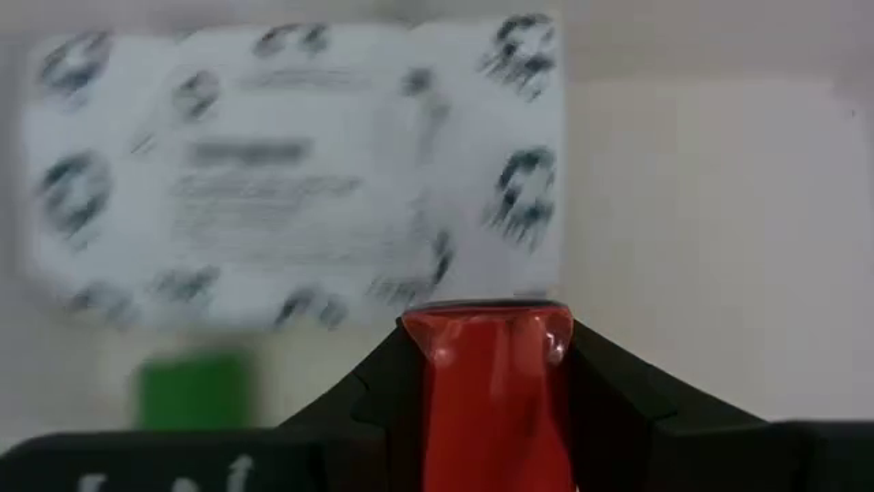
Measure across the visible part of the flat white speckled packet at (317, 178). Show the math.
Real size ≈ 18.8 cm
Opposite edges: (23, 192), (565, 168)
Size in the image = √((565 - 23)² + (192 - 168)²) = 543 px
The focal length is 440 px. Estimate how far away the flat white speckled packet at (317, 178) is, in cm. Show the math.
Distance from the camera = focal length × real size / size in the image = 440 × 18.8 / 543 = 15.2 cm
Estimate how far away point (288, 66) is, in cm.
14.8
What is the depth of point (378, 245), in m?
0.15
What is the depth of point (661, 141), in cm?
17.8
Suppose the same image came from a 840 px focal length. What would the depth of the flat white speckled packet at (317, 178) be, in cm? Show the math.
Distance from the camera = focal length × real size / size in the image = 840 × 18.8 / 543 = 29.1 cm
